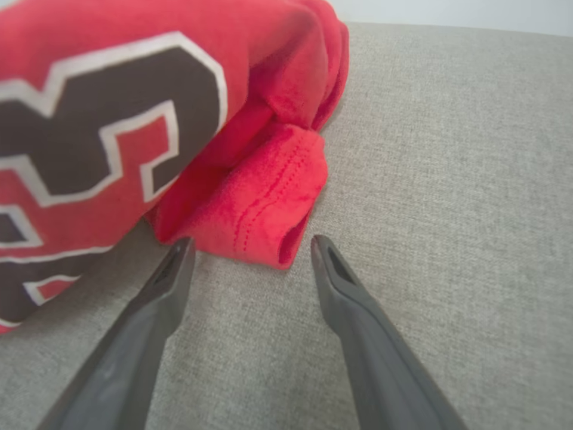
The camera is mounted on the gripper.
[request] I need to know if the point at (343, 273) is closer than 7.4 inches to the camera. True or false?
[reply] True.
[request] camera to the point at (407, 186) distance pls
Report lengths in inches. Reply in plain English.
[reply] Depth: 5.2 inches.
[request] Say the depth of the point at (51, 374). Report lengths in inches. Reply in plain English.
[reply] The depth is 3.8 inches.
